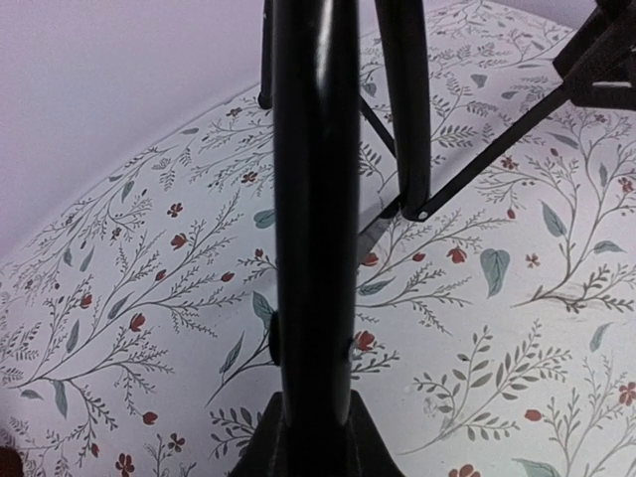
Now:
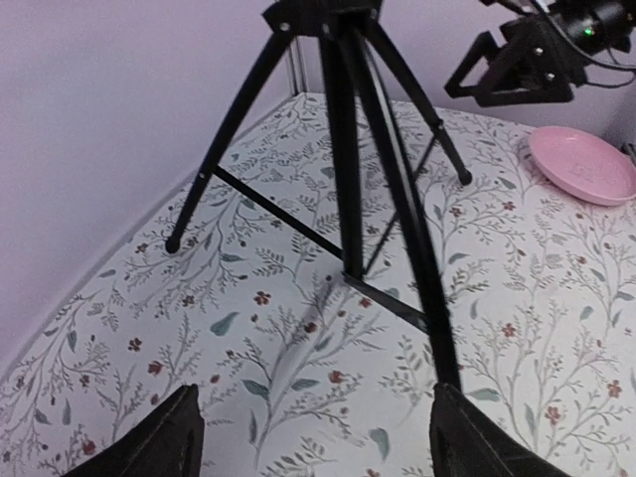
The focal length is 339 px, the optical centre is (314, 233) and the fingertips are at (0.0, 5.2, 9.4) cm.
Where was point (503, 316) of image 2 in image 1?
[630, 367]
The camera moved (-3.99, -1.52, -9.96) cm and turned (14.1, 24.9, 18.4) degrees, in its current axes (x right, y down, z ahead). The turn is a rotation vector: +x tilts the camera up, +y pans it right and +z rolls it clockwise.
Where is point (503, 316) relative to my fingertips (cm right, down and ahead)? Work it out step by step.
Match in image 1: (630, 367)
Lens distortion: too large to triangulate
Depth: about 27.5 cm
Right of the camera: about 17.4 cm
Down from the camera: about 7.7 cm
From the fingertips = (right, down, depth) - fingertips = (17.4, 7.7, 27.5) - (0.0, 5.2, 9.4) = (17.4, 2.5, 18.1) cm
Is that point where the fingertips would close? no
